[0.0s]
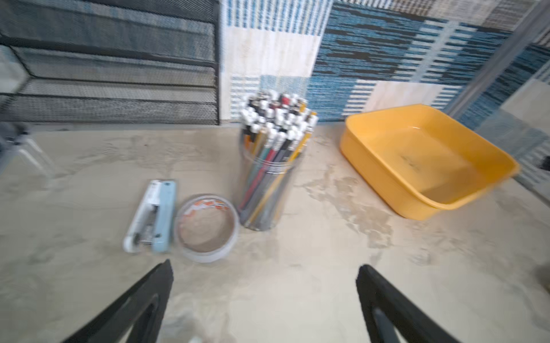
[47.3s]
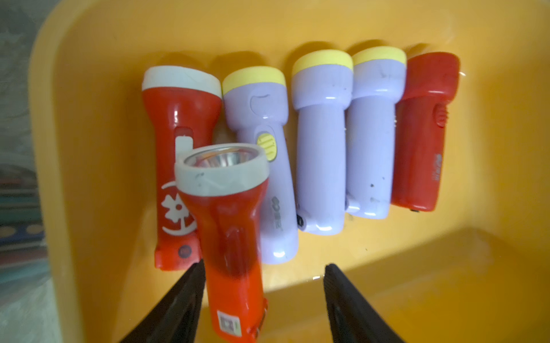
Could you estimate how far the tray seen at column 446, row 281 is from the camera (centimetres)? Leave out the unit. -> 19.1
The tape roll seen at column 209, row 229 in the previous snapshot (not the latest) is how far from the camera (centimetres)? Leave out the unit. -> 29.7
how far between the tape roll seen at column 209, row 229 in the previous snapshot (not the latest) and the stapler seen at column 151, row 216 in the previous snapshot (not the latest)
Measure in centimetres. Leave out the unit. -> 8.2
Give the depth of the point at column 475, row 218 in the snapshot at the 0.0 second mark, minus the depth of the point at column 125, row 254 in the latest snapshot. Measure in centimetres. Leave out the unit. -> 27.8
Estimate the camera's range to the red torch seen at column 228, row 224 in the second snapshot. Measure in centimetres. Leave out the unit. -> 8.6
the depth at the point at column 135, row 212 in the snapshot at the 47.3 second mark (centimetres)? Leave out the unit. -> 12.3
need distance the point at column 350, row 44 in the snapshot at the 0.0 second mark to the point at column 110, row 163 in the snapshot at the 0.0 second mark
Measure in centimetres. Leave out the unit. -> 54.6
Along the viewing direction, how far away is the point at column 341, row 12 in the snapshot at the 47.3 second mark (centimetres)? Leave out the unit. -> 11.9
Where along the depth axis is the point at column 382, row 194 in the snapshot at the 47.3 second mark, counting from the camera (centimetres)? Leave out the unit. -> 13.5
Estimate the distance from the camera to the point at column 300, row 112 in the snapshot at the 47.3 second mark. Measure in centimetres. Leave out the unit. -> 13.4
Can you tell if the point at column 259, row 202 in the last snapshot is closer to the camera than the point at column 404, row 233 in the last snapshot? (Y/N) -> Y
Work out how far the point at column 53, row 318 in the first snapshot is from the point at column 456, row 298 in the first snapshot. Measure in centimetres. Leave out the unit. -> 51.9
